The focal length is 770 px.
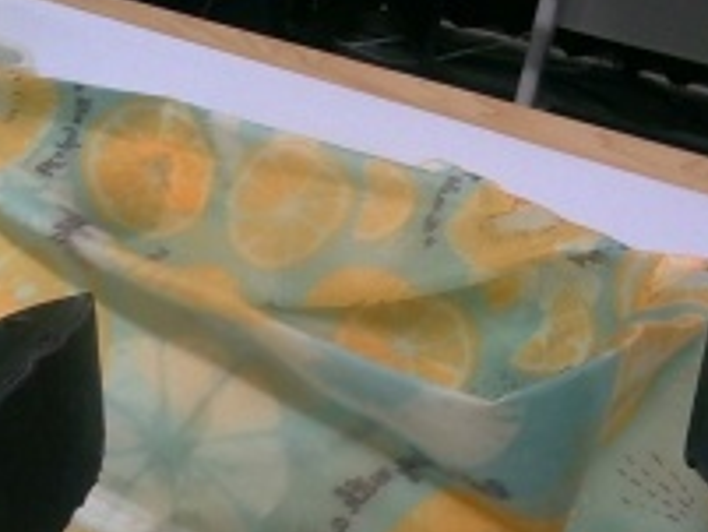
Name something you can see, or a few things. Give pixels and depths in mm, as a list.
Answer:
- fabric (280, 290): 256 mm

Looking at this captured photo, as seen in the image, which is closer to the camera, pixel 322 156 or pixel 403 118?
pixel 322 156

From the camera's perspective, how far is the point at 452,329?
0.792 ft

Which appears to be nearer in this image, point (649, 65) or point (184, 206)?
point (184, 206)

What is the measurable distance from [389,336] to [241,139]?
94 mm

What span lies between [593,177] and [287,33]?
1.565 m

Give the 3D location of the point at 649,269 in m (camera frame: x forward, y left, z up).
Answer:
(0.219, -0.083, -0.001)

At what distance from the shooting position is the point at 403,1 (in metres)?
1.930

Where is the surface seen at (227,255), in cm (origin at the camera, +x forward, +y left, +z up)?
(26.7, 4.5, 0.3)

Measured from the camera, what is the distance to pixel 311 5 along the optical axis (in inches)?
75.76

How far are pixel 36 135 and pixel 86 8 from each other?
0.344 m

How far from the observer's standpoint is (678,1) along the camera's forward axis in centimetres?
156.8

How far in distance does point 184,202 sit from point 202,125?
1.20 inches

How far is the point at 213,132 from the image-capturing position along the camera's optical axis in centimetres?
28.1

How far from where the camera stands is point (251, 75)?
1.491ft

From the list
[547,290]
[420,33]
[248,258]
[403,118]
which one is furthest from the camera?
[420,33]

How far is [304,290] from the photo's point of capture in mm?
254

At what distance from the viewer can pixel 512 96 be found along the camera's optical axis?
193.3 cm
